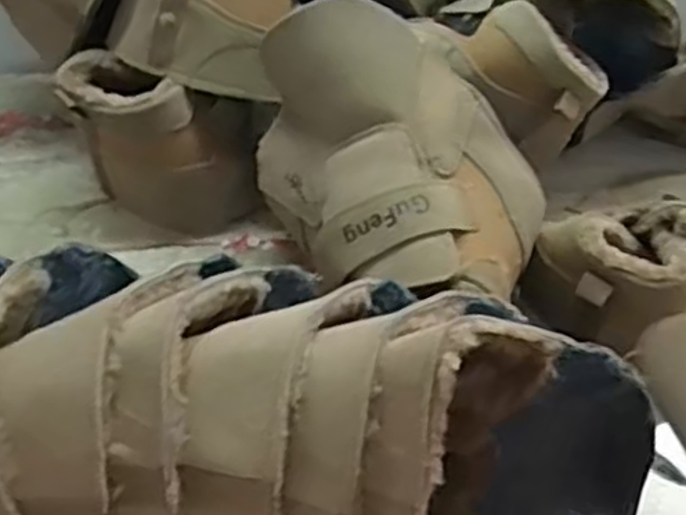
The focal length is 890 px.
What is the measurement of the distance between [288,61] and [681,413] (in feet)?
1.102

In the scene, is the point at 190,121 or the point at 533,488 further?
the point at 190,121

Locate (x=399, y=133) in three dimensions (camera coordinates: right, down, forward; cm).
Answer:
(3.7, -8.2, 58.6)

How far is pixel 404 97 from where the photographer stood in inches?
23.34

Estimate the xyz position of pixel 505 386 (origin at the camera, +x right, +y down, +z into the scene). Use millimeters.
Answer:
(84, 66, 452)

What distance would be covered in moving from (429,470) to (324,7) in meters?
0.318

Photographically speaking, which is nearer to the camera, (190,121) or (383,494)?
(383,494)

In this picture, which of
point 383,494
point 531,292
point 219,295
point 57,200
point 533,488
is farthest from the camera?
point 57,200

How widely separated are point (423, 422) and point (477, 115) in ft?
0.894

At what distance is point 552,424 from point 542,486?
0.041 meters

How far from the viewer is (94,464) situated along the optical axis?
399mm

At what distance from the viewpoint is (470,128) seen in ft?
1.949

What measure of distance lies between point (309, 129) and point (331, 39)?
0.070 metres

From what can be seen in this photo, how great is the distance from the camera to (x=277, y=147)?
0.640 metres

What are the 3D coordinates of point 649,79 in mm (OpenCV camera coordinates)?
(259, -150, 733)

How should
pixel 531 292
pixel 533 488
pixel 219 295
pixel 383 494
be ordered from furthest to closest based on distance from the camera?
pixel 531 292 → pixel 533 488 → pixel 219 295 → pixel 383 494

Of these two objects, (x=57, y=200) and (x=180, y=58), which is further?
(x=57, y=200)

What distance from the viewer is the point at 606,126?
800 millimetres

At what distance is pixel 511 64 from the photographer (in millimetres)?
634

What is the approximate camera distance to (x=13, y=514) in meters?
0.401

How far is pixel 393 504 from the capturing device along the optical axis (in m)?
0.402

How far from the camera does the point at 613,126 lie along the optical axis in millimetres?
807

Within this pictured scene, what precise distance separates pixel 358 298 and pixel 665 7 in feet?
1.210
